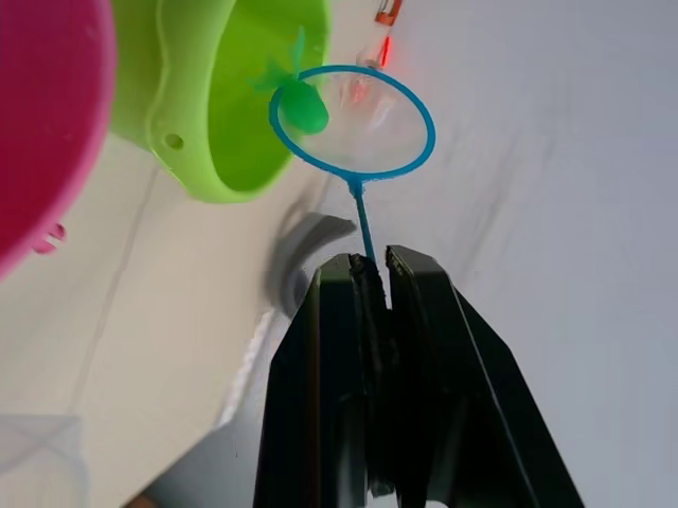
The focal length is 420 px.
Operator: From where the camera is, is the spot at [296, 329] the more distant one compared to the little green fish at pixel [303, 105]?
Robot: nope
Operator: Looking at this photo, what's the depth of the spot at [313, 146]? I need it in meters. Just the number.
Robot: 0.183
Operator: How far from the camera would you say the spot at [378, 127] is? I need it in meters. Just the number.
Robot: 0.197
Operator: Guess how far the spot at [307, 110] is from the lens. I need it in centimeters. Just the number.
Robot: 18.5
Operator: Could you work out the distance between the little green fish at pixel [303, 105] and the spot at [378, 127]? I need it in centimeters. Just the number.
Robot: 3.7
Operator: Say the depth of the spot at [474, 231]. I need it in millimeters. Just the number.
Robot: 675
